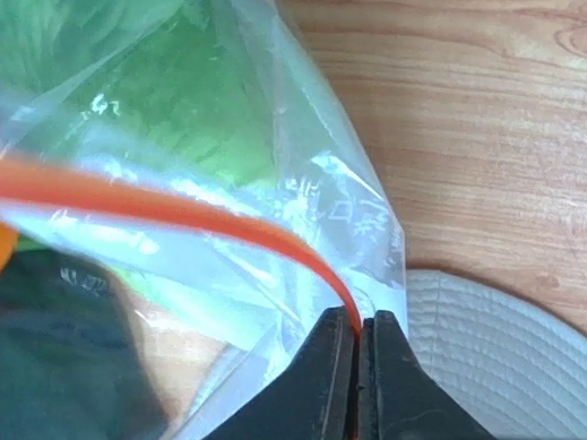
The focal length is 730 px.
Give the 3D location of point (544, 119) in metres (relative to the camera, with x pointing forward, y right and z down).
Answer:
(0.277, 0.098, -0.039)

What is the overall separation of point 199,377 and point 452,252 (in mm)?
133

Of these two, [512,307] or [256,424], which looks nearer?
[256,424]

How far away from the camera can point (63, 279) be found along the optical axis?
0.341m

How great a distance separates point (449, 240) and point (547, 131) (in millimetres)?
59

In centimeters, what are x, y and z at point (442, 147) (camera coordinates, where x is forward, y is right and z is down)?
(28.9, 6.0, -2.9)

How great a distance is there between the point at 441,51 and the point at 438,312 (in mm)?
102

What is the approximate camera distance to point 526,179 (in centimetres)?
28.5

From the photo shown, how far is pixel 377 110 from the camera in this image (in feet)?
0.952

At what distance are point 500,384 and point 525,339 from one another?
2.4 centimetres

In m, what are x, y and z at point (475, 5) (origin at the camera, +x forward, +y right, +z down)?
(0.271, 0.069, -0.081)

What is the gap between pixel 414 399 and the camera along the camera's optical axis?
0.095 m

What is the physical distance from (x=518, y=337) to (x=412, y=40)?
0.126 meters

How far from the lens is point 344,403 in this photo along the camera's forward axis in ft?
0.319

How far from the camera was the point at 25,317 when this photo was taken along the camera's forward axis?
1.143 ft

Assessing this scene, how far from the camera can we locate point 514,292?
299 millimetres

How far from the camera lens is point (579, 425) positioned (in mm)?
285

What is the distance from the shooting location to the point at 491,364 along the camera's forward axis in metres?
0.279

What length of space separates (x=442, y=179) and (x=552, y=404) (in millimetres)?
101
